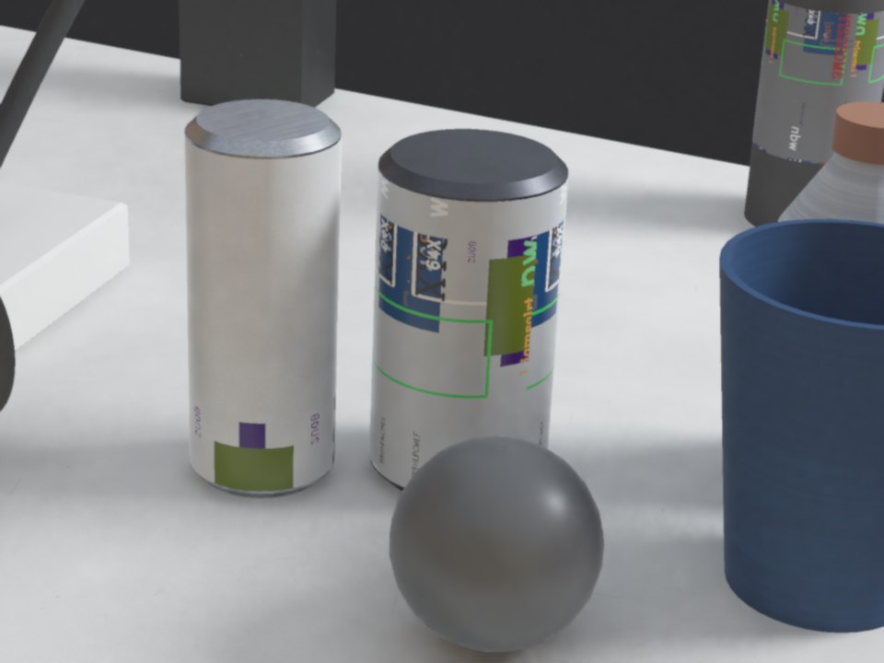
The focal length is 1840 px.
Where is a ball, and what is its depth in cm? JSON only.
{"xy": [496, 543], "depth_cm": 53.8}
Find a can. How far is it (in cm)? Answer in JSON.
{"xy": [262, 295], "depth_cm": 62.1}
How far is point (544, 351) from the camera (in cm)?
64.7
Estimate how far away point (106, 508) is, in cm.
64.6
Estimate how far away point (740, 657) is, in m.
0.579
